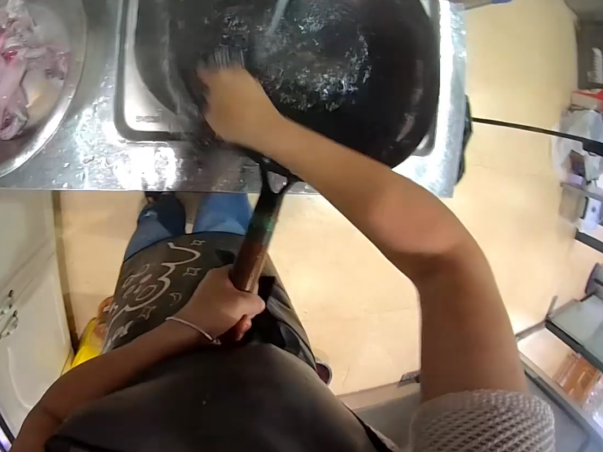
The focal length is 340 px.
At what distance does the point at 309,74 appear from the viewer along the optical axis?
46.8cm

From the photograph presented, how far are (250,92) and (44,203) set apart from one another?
35.58 inches

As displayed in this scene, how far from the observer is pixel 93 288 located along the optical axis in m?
1.118

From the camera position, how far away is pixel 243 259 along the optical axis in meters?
0.359

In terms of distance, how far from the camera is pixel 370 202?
0.271m

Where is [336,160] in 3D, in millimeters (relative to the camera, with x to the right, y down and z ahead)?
(30, -53, 273)

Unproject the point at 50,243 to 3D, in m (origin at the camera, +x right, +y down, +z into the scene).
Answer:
(-0.781, 0.075, 0.841)

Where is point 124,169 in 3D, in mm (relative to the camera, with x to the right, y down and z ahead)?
(-221, -70, 376)

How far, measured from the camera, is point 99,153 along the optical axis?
0.357 m

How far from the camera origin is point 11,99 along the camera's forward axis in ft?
0.893

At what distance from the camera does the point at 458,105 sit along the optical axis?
530 millimetres

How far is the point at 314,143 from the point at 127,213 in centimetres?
96.9

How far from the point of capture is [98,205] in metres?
0.995

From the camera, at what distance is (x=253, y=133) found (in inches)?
11.03
